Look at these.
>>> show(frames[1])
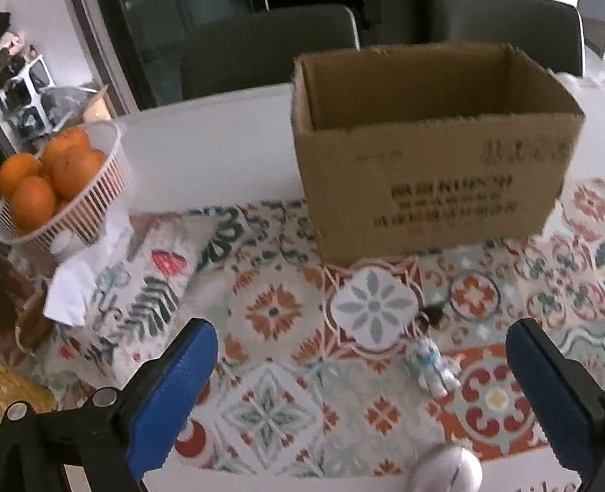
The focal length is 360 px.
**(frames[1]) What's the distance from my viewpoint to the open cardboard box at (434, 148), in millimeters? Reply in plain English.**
242 mm, roughly.

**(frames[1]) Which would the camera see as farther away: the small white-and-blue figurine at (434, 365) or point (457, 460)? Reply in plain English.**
My answer is the small white-and-blue figurine at (434, 365).

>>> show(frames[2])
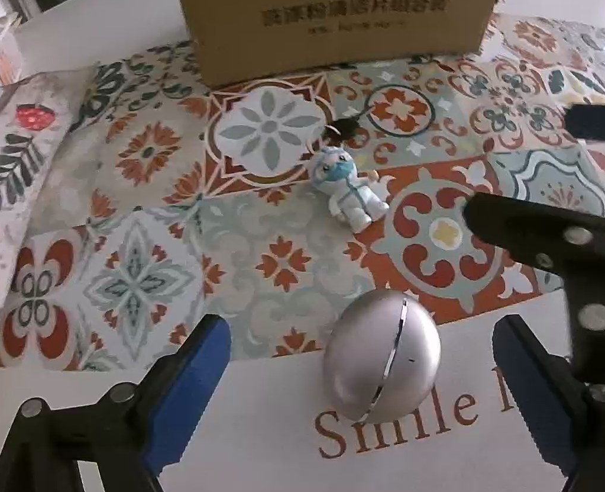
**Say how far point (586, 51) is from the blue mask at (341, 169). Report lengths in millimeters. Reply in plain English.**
Around 334 mm.

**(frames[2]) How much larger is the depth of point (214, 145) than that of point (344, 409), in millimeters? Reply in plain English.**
91 mm.

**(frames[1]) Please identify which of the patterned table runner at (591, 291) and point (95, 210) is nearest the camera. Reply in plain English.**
The patterned table runner at (591, 291) is nearer the lens.

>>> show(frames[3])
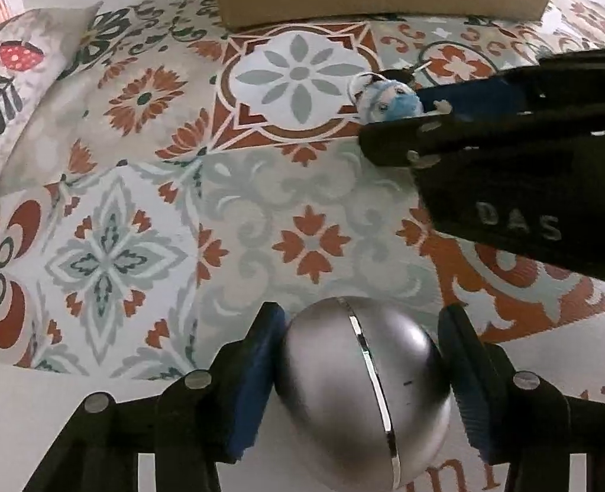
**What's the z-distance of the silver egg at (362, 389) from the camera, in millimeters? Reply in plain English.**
That's 85 mm.

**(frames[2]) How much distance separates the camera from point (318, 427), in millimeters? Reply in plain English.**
Roughly 163 mm from the viewpoint.

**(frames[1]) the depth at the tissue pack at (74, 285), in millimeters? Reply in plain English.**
About 278 mm.

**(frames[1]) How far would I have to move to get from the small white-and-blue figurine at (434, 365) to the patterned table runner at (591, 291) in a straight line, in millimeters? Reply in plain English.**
Approximately 186 mm.

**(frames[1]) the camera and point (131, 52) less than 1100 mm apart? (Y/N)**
N

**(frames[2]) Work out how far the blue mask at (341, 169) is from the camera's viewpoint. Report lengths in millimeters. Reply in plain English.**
That's 190 mm.

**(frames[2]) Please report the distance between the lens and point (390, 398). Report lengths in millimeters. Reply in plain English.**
143 mm or so.

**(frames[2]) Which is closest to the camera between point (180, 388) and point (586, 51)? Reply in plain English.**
It looks like point (180, 388) is nearer.

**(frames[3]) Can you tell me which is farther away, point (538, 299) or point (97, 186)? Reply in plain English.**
I think point (97, 186).

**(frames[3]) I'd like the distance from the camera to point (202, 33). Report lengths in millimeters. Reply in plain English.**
210 mm from the camera.

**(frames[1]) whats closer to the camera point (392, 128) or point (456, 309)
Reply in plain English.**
It looks like point (392, 128) is nearer.

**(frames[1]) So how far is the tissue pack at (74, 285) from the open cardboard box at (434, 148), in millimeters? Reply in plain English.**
About 319 mm.

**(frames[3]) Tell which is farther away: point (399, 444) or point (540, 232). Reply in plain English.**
Point (399, 444) is farther.

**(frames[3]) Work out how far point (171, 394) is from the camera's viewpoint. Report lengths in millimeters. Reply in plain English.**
Close to 75 mm.

